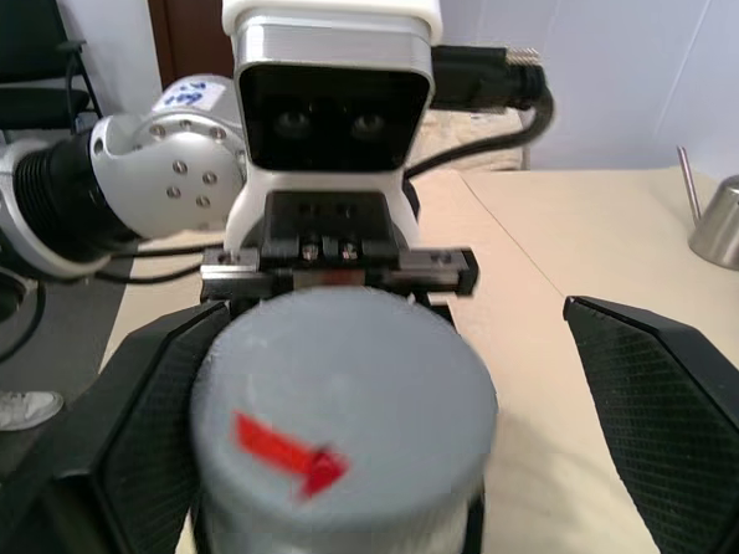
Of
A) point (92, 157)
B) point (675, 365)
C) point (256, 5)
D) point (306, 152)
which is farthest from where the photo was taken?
point (92, 157)

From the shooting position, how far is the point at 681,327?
0.077 meters

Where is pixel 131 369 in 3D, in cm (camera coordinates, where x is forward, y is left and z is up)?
(6.5, 3.2, -1.2)

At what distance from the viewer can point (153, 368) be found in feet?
0.215

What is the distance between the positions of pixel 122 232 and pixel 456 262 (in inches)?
6.65

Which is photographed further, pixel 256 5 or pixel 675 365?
pixel 256 5

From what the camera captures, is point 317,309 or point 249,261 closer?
point 317,309

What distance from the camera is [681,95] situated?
0.785 meters

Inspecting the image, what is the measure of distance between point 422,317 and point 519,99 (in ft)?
0.256

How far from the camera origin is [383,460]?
6.7 cm

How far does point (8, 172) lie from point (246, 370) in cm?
20.4

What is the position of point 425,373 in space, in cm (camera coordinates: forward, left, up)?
(7.9, -0.9, -1.6)

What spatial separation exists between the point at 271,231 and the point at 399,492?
8.1 cm

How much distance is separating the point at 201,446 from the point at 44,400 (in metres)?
1.204

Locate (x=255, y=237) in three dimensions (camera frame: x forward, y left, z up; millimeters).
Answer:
(151, 36, 12)

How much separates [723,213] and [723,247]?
0.038 m

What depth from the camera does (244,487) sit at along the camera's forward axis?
0.217 feet

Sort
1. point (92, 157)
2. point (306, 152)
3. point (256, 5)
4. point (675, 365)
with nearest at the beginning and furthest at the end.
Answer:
point (675, 365), point (256, 5), point (306, 152), point (92, 157)

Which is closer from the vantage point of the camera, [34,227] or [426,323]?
[426,323]

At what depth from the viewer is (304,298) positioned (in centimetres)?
9.0

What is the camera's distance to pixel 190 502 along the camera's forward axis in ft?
0.235

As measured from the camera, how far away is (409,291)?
13.5cm

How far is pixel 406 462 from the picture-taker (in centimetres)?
6.8
